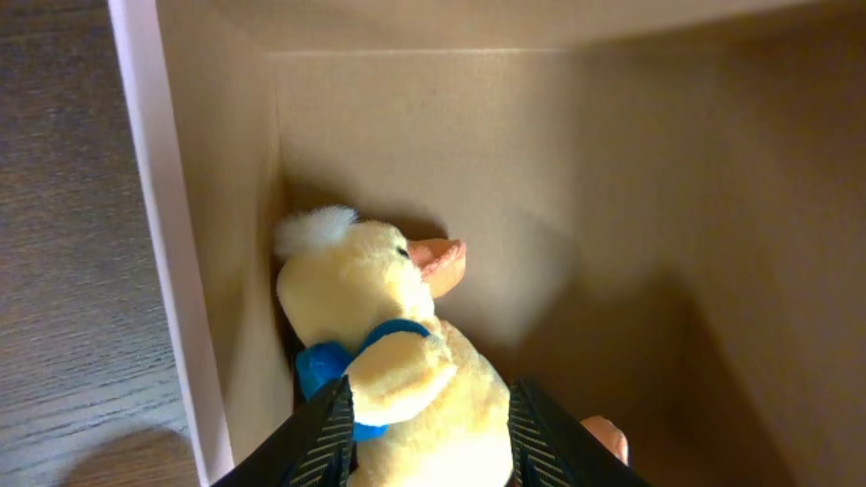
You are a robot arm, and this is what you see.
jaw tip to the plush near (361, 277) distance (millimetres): 55
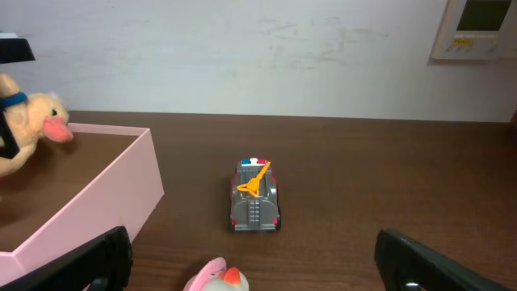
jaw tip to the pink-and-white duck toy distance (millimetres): 154
